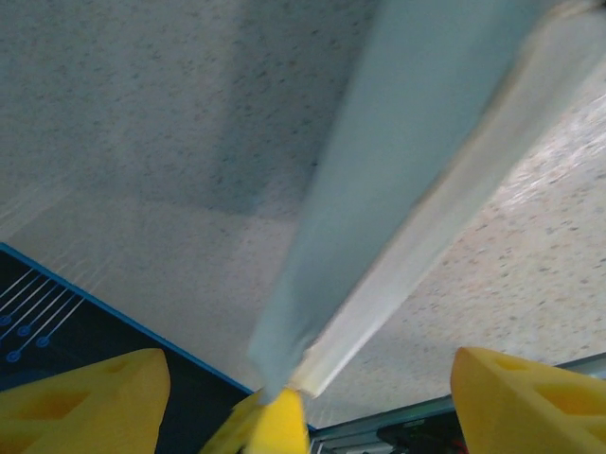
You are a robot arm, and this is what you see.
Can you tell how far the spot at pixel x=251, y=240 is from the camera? 0.346 meters
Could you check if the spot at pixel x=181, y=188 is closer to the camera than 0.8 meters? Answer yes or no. yes
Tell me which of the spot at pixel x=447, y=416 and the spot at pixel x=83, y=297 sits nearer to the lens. the spot at pixel x=447, y=416
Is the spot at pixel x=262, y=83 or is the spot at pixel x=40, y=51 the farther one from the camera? the spot at pixel x=40, y=51
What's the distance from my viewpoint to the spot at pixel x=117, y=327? 0.698 meters
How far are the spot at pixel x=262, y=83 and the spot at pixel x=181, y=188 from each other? 0.145 meters
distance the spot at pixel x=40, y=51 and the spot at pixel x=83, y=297 0.543 meters
